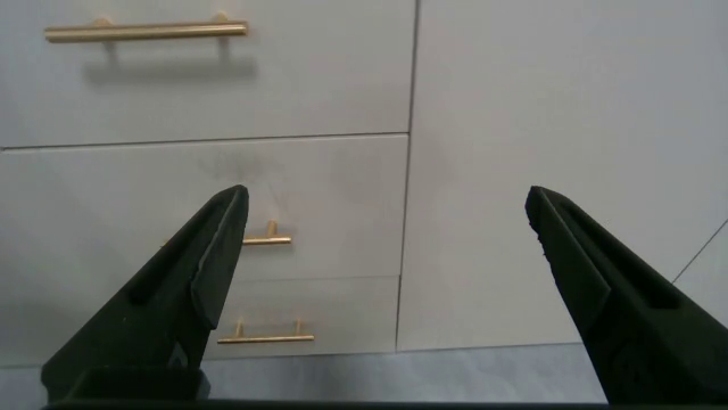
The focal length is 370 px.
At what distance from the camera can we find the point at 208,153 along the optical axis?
1.206 feet

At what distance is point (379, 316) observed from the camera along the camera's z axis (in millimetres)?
611

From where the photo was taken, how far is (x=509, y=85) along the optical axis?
0.341m

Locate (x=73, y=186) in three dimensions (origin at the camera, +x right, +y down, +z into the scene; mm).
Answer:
(-299, -18, 386)

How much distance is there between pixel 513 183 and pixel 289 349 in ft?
1.745

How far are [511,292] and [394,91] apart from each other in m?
0.405

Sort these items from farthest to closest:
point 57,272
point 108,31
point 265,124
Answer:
1. point 57,272
2. point 265,124
3. point 108,31

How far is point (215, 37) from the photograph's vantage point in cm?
26.6

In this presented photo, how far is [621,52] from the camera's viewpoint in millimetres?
323

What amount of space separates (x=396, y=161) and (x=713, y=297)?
656 millimetres

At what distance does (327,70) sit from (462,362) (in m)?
0.643

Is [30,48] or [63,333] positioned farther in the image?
[63,333]

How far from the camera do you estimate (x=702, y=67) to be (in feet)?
1.104

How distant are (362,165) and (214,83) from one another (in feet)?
0.523

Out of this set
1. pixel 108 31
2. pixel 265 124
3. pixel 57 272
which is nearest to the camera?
pixel 108 31

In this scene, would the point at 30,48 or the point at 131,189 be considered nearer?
the point at 30,48

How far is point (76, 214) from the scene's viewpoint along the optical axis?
0.414m

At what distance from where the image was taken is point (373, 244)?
0.482m

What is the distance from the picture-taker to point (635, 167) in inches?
16.46

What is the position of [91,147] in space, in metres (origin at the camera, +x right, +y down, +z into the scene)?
(-0.259, -0.054, 0.357)

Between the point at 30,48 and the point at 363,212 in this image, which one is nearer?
the point at 30,48

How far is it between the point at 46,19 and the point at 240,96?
0.475 ft

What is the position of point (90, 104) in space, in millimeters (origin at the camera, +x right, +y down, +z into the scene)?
(-237, -87, 325)
